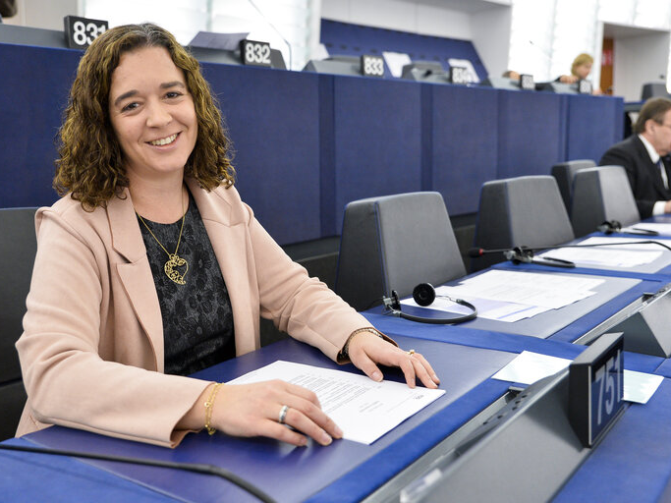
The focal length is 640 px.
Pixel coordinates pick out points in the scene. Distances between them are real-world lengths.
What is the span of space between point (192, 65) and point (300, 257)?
59.0 inches

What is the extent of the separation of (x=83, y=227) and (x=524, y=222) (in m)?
1.67

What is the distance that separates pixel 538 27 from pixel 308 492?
1080 cm

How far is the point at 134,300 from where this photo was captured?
108 centimetres

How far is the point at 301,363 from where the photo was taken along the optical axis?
1.09 metres

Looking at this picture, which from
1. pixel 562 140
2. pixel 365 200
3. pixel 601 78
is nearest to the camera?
pixel 365 200

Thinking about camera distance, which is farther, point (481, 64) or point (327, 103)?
point (481, 64)

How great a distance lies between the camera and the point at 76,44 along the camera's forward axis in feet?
7.17

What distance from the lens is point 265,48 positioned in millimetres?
2779

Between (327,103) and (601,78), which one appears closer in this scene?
(327,103)

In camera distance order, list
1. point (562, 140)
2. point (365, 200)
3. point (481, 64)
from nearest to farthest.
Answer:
point (365, 200)
point (562, 140)
point (481, 64)

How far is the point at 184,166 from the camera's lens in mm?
1280

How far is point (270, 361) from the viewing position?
1108mm

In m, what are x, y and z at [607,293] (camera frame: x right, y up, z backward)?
(0.64, -0.10, -1.51)

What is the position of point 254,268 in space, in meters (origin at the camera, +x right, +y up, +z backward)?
(-0.17, -0.04, -1.32)

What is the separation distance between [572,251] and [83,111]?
1553mm

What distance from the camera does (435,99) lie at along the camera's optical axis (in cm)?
367

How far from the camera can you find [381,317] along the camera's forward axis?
1.38 meters

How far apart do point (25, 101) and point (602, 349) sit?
1838mm

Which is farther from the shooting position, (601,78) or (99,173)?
(601,78)

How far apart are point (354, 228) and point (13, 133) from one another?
3.59ft

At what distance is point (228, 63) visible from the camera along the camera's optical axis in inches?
104

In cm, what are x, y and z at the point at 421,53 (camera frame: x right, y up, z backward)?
(120, 275, -893)
